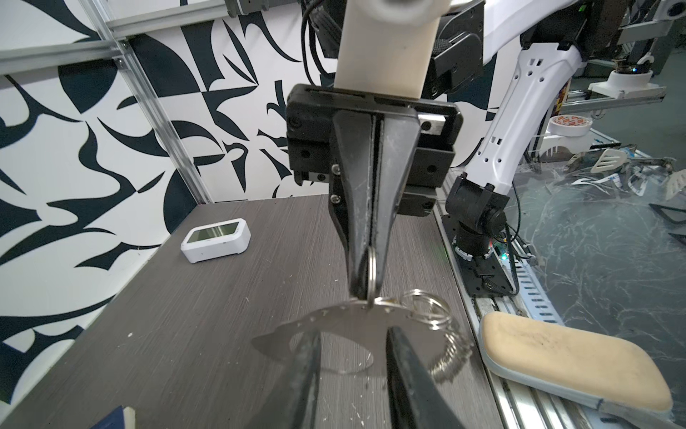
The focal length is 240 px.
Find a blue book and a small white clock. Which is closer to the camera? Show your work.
Blue book: at (120, 414), depth ≈ 32.0 cm
Small white clock: at (222, 238), depth ≈ 54.3 cm
Depths: 32.0 < 54.3
Answer: blue book
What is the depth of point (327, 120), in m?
0.126
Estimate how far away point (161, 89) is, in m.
0.647
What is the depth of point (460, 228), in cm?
44.4
